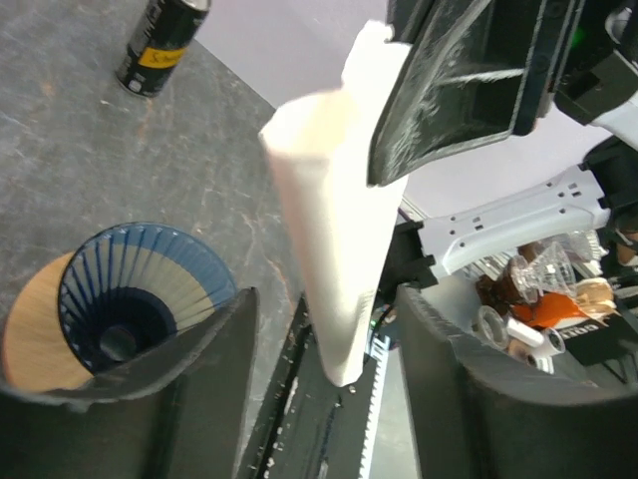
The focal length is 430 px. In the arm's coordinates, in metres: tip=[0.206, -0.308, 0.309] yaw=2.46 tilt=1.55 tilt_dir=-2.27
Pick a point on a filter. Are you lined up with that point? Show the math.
Filter: pixel (147, 281)
Going straight down, the gripper lands at: (103, 452)
Gap right in the image ≈ -0.033 m (as if seen from straight overhead; perspective puts the point's pixel right of the landing spot)
Gap up in the image ≈ 0.069 m
Image right, in the arm's axes = (cos(yaw), sin(yaw)) = (cos(2.46), sin(2.46)) = (-0.777, 0.630)
Image up, in the arm's axes = (-sin(yaw), cos(yaw)) = (-0.630, -0.777)
Move = gap right × image right + gap up × image up = -0.033 × (-0.777, 0.630) + 0.069 × (-0.630, -0.777) = (-0.018, -0.074) m
New position = tip + move = (0.206, -0.308) + (-0.018, -0.074) = (0.188, -0.382) m
Length of the move = √((-0.018)² + (-0.074)²) = 0.076 m
Lined up (within 0.02 m)? 0.076 ≥ 0.02, so no
